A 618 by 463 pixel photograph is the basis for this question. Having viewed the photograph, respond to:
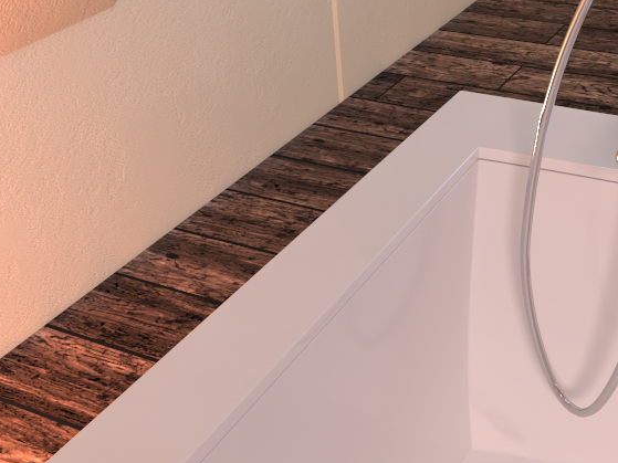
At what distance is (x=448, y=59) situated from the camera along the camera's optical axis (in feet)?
10.3

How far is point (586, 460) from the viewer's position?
117 cm

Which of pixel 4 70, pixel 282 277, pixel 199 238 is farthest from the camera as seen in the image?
pixel 199 238

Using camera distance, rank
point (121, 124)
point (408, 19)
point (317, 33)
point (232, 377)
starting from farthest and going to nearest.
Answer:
point (408, 19)
point (317, 33)
point (121, 124)
point (232, 377)

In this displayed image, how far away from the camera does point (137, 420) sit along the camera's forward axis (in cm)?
76

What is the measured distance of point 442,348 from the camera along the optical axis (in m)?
1.14

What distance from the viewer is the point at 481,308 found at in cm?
119

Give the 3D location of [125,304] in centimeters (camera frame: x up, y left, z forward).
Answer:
(-15, 38, 207)

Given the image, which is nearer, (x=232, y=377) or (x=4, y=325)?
(x=232, y=377)

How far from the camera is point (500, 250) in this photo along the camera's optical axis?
3.76ft

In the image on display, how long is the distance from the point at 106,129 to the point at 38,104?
201 millimetres

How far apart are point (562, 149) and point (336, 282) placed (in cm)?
35

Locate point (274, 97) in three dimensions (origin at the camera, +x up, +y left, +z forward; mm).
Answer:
(348, 88, 2565)

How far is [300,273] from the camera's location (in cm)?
91

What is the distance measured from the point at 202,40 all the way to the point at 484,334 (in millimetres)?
1273

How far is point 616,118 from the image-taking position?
45.0 inches

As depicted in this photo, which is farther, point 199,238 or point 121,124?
point 199,238

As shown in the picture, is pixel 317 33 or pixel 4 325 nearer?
pixel 4 325

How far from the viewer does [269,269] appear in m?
0.92

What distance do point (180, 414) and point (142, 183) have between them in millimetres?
1468

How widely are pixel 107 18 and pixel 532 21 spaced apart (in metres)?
1.87

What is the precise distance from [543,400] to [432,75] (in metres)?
1.96

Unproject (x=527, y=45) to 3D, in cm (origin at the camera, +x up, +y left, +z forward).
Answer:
(61, -72, 318)
